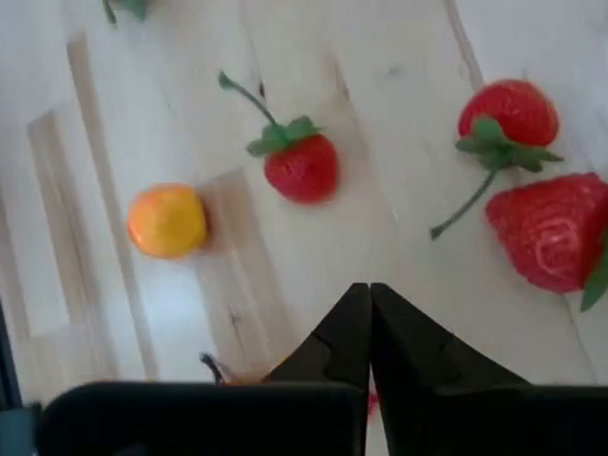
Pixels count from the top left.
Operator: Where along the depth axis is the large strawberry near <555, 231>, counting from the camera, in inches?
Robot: ~3.7 in
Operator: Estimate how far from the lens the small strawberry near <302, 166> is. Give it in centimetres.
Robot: ~14.0 cm
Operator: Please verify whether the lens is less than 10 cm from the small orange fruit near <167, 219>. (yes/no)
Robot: No
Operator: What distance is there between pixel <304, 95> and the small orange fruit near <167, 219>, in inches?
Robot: ~2.8 in
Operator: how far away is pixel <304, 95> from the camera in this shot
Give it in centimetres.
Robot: ~15.7 cm
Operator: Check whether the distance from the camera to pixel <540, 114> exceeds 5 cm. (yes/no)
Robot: Yes
